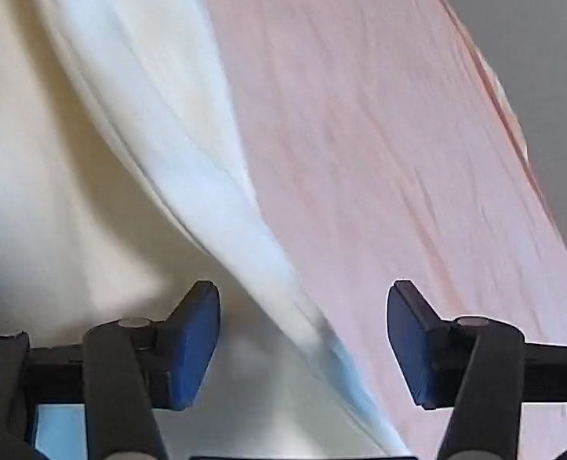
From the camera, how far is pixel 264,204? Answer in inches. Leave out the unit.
9

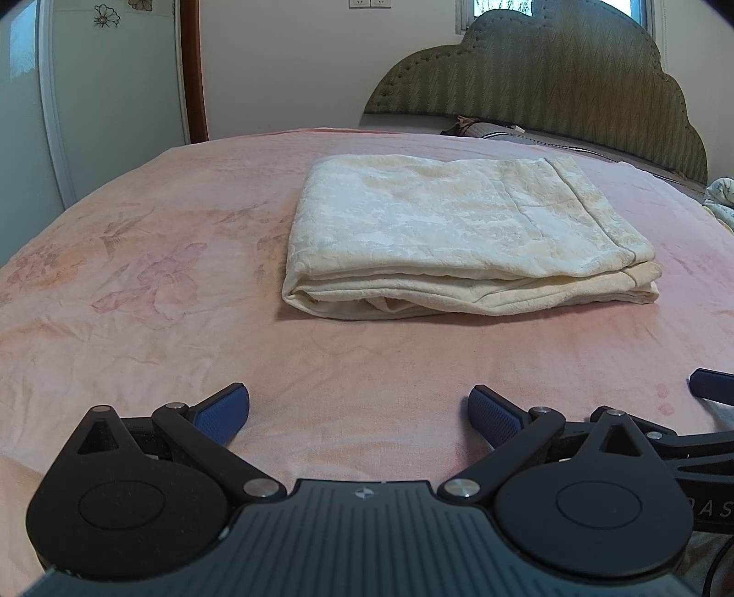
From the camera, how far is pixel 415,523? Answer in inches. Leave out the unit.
2

